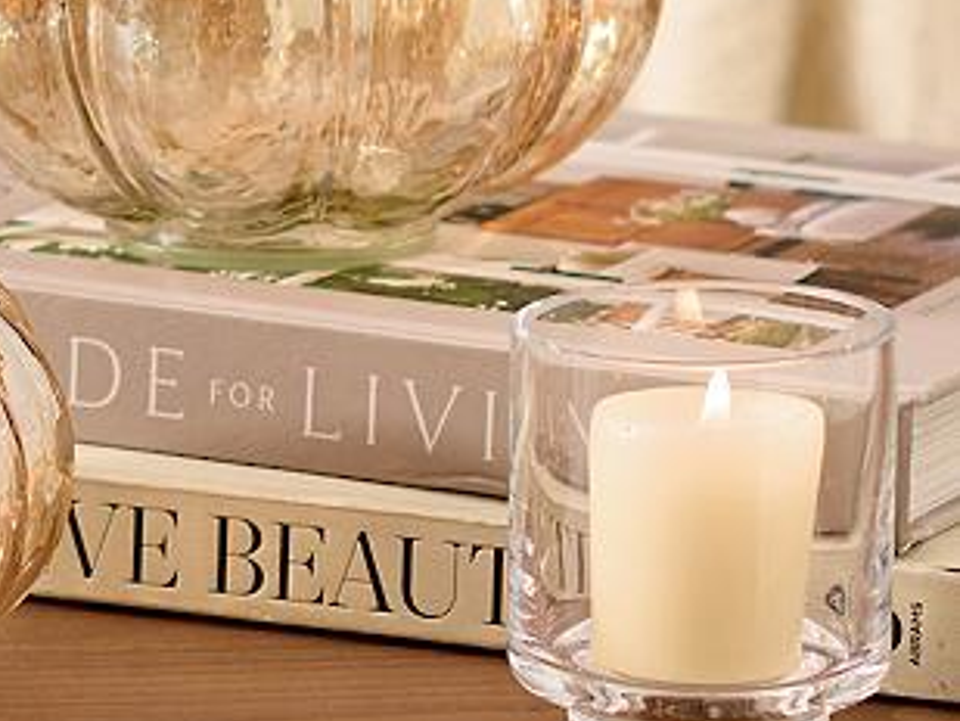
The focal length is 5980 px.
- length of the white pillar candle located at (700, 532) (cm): 5
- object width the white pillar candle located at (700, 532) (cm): 4
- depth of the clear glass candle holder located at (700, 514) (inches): 41
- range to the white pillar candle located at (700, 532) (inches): 41
